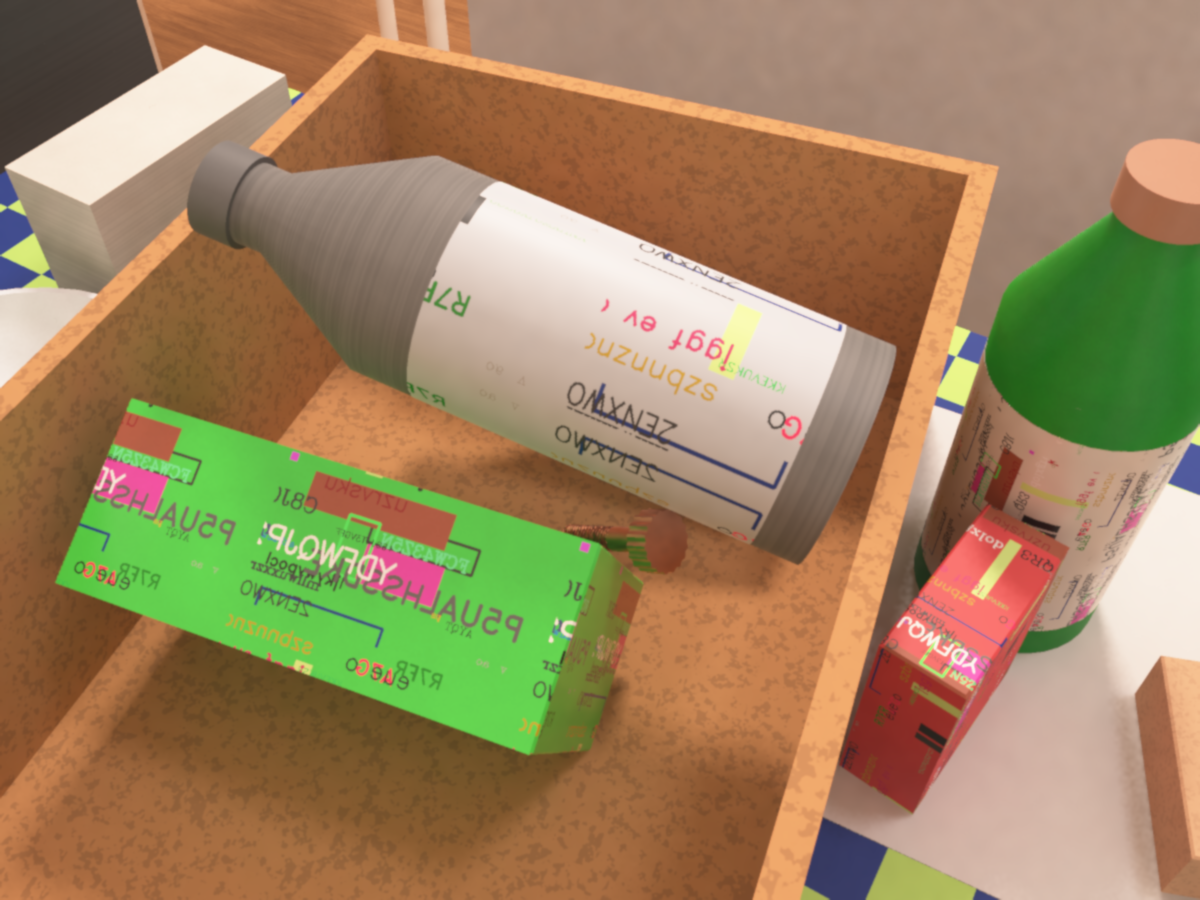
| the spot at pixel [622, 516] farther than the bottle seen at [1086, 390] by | 5.2 inches |
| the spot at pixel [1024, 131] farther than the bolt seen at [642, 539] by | 17.3 inches |
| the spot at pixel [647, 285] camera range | 12.4 inches |
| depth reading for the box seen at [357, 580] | 13.1 inches |
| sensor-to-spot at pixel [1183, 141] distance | 12.5 inches |
